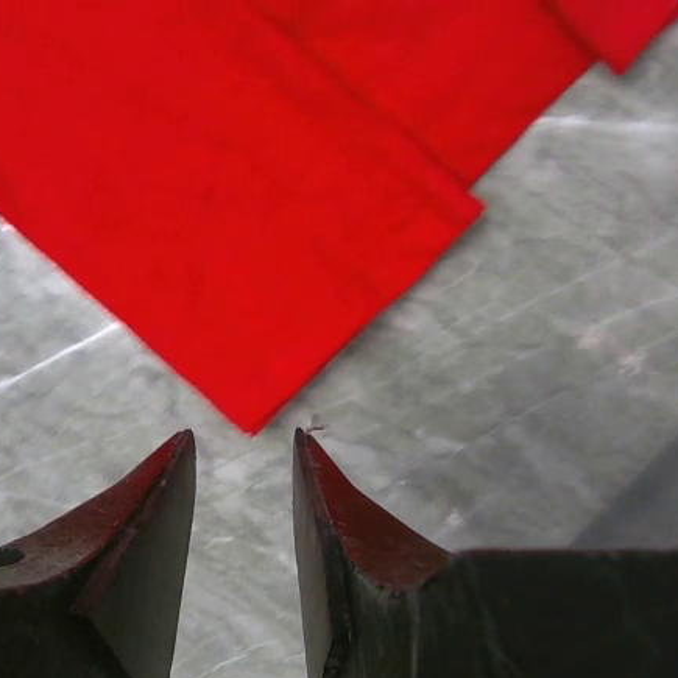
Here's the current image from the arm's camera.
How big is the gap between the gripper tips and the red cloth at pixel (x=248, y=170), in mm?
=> 102
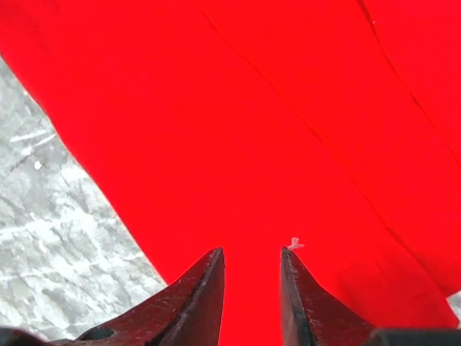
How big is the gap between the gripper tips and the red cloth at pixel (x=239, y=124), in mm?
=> 92
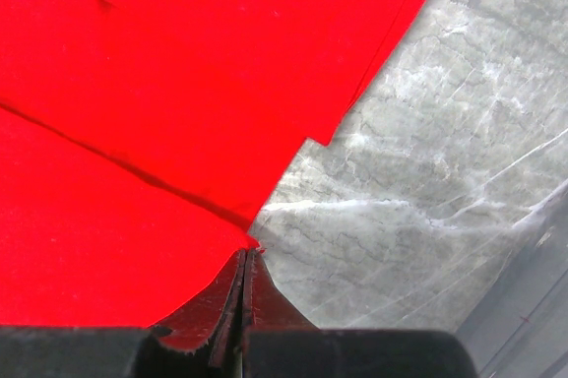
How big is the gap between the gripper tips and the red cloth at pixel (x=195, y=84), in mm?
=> 72
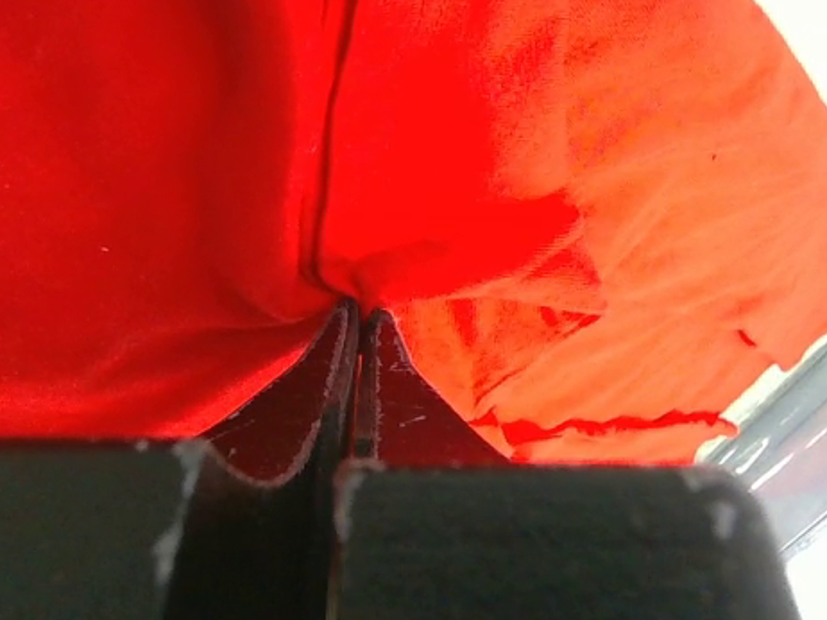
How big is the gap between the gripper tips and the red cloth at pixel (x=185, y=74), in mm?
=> 64
